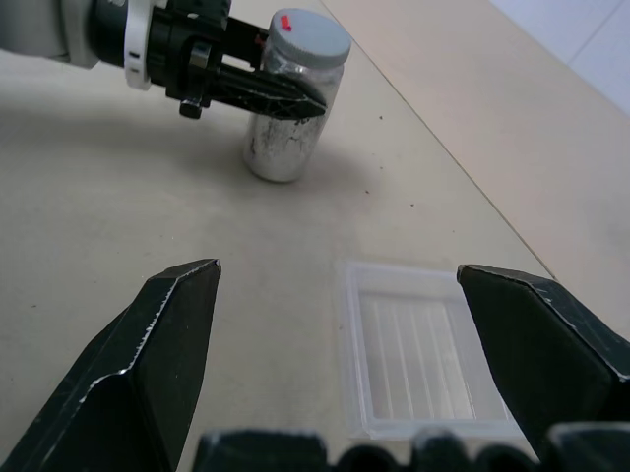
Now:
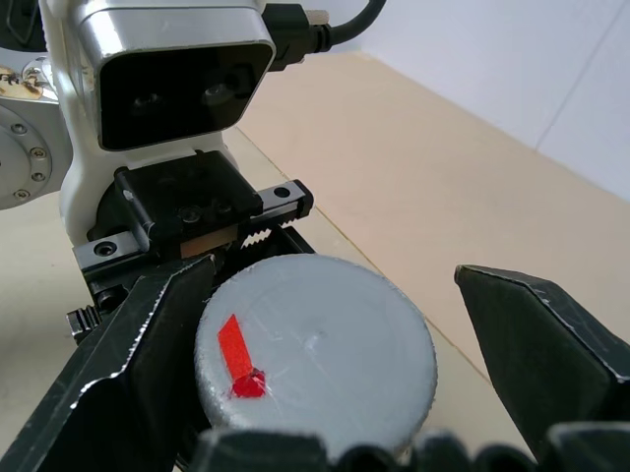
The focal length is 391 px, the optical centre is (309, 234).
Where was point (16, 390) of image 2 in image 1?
[111, 118]
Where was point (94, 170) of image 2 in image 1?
out of view
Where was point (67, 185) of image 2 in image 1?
out of view
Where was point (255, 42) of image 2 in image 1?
out of view
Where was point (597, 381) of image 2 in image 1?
on the gripper
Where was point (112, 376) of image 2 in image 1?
on the gripper
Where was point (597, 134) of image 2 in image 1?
out of view
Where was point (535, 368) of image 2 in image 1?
on the gripper
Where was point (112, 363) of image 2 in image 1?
on the gripper
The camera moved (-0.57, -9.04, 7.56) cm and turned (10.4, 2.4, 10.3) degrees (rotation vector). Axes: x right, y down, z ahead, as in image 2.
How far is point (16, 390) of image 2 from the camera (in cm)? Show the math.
Match in image 1: (111, 118)
Lens distortion: small
Corrected for the turn = (111, 118) rotated by (-10.4, -2.4, -10.3) degrees = (85, 228)
Shift in y = 228 - 390 = -162 px
Pixels from centre = 228 - 234 = -6 px
Depth = (focal length × move down - pixels from centre × move ahead) / shift = (391 × (-9.04) - (-6) × 7.56) / (-162) = (-3534.64 - (-45.36)) / (-162) = -3489.28 / (-162) = 21.5 cm
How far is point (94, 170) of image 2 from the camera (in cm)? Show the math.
Match in image 1: out of view, so can't triangulate
Depth ≈ 11.7 cm
